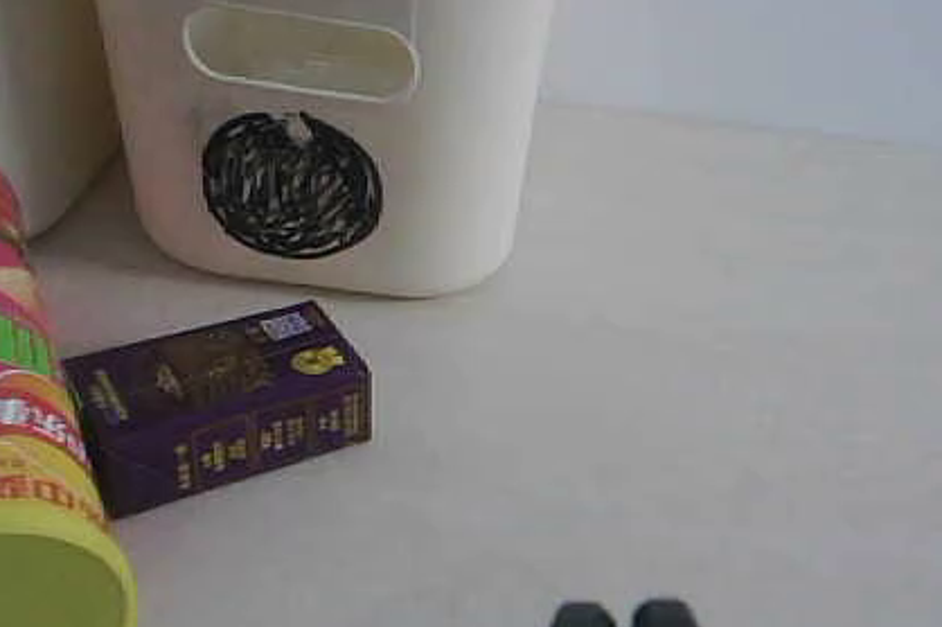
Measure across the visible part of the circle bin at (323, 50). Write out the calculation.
Physical size ≈ 15.7 cm
Edge pixels: (116, 92), (537, 92)
Apparent size = 537 - 116 = 421 px
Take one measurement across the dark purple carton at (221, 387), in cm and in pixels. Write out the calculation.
Physical size ≈ 5.2 cm
Edge pixels: (205, 328), (247, 476)
Apparent size = √((247 - 205)² + (476 - 328)²) = 154 px
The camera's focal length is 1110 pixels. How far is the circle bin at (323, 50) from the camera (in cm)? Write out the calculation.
Distance = focal length × physical size / apparent size = 1110 × 15.7 / 421 = 41.4 cm
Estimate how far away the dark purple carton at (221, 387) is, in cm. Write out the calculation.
Distance = focal length × physical size / apparent size = 1110 × 5.2 / 154 = 37.5 cm
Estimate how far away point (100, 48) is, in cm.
44.7
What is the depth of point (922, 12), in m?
0.64
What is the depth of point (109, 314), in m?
0.43
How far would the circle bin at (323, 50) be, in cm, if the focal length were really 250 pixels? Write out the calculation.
Distance = focal length × physical size / apparent size = 250 × 15.7 / 421 = 9.3 cm
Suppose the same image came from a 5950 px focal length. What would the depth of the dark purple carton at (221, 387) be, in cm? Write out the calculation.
Distance = focal length × physical size / apparent size = 5950 × 5.2 / 154 = 200.9 cm
